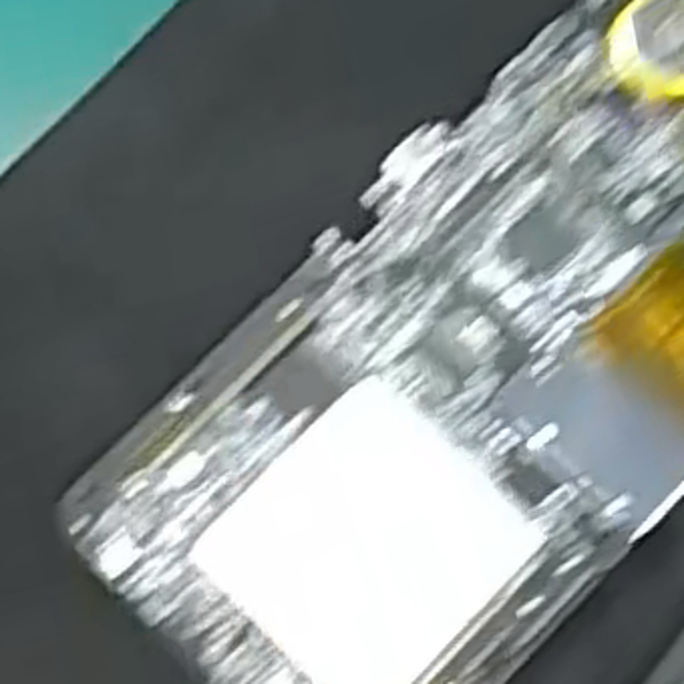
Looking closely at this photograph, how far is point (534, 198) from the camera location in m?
0.23

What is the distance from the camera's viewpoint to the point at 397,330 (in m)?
0.23

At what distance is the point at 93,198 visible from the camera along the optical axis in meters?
0.25

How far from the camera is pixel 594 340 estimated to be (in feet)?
0.72

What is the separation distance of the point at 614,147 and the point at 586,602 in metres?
0.08

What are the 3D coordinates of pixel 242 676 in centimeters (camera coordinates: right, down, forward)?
(-1.6, 5.2, 21.2)

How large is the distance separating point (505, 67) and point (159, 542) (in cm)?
10.0

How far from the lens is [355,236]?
233 millimetres

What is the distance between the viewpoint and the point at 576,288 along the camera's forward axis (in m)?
0.23

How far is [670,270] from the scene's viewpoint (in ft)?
0.72

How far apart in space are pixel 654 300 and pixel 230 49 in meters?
0.09

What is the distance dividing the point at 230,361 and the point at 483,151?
56 mm

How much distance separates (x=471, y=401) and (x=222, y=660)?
5.7 cm

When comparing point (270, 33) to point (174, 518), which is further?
point (270, 33)

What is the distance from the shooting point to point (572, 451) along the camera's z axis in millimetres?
213

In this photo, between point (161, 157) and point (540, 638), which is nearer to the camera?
point (540, 638)

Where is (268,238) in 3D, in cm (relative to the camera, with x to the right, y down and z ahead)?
(-1.2, -1.7, 23.5)

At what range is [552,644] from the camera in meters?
0.21

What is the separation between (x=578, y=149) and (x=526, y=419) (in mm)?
49

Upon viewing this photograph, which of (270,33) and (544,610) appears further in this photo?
(270,33)

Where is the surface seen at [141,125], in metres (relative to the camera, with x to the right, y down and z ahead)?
(-0.036, -0.039, 0.252)
